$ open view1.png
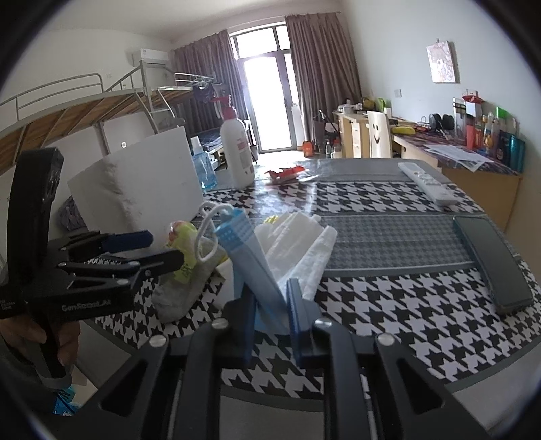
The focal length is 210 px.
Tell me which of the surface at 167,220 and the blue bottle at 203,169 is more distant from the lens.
My answer is the blue bottle at 203,169.
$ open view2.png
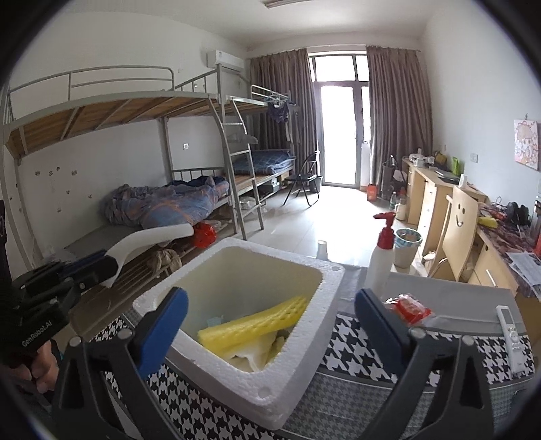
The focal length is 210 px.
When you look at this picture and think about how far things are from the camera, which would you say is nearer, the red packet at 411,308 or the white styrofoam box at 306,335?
The white styrofoam box.
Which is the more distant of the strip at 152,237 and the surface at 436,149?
The surface at 436,149, I'd say.
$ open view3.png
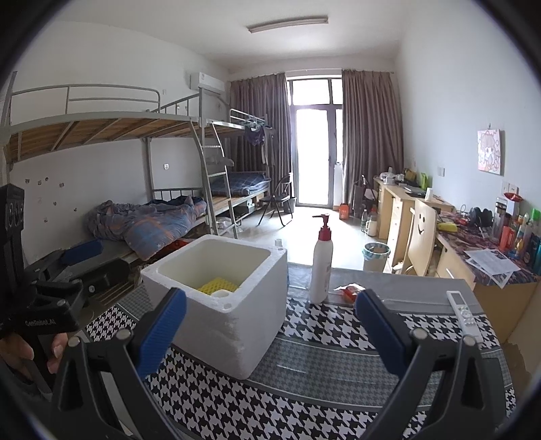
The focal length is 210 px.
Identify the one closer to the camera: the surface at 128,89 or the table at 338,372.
The table at 338,372.
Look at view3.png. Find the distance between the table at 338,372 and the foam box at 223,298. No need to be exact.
The distance is about 23 cm.
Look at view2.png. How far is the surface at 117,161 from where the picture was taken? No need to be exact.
About 172 cm from the camera.
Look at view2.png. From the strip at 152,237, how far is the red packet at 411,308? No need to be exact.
My estimate is 41 cm.
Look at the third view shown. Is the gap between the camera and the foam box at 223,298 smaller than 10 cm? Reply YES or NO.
NO.
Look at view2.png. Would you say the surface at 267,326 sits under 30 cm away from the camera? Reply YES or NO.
YES.
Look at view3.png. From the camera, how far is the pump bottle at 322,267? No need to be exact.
The pump bottle at 322,267 sits about 41 cm away.
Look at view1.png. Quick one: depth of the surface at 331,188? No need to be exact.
Somewhere near 36 cm.
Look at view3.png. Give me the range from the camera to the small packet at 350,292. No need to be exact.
I'd say 43 cm.
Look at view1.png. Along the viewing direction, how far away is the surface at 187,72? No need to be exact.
Somewhere near 298 cm.
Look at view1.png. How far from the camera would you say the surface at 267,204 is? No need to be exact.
Maybe 35 cm.
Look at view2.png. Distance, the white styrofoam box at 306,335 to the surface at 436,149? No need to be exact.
It's about 358 cm.
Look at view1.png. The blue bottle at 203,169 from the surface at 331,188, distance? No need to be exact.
That's roughly 29 cm.
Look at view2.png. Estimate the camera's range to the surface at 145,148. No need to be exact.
201 cm.
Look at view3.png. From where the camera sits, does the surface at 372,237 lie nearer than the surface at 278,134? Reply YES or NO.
YES.
